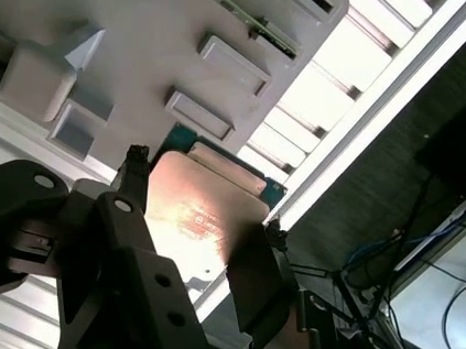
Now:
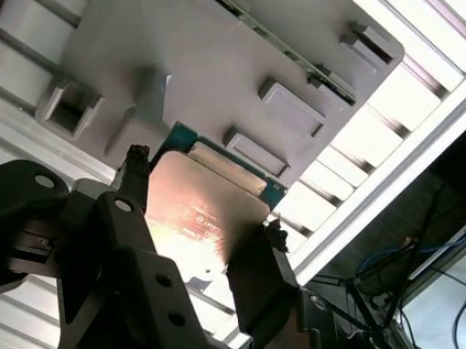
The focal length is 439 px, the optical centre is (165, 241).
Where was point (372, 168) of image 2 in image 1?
[325, 133]
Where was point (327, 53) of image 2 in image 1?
[267, 3]
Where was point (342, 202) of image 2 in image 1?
[294, 169]
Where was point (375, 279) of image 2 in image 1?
[362, 271]
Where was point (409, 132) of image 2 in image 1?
[360, 93]
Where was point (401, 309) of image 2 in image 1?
[389, 302]
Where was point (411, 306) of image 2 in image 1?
[399, 299]
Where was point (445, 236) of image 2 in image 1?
[432, 226]
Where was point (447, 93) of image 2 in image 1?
[398, 50]
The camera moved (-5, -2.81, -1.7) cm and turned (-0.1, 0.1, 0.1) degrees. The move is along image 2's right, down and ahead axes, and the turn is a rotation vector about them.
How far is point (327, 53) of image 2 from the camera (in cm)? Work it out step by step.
Match in image 1: (267, 3)
Lens distortion: small
Corrected for the turn = (267, 3) rotated by (0.1, -0.1, -0.1) degrees = (266, 2)
Parallax in x = 266 − 327 = -61 px
Pixels from centre = 266 − 165 = 101 px
Depth = (focal length × move right − pixels from centre × move ahead) / parallax = (439 × (-5) − 101 × (-1.7)) / (-61) = (-2195 − (-171.7)) / (-61) = -2023.3 / (-61) = 33.2 cm
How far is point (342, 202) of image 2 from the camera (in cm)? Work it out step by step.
Match in image 1: (294, 169)
Lens distortion: small
Corrected for the turn = (294, 169) rotated by (0.1, -0.1, -0.1) degrees = (293, 168)
Parallax in x = 293 − 342 = -49 px
Pixels from centre = 293 − 165 = 128 px
Depth = (focal length × move right − pixels from centre × move ahead) / parallax = (439 × (-5) − 128 × (-1.7)) / (-49) = (-2195 − (-217.6)) / (-49) = -1977.4 / (-49) = 40.4 cm
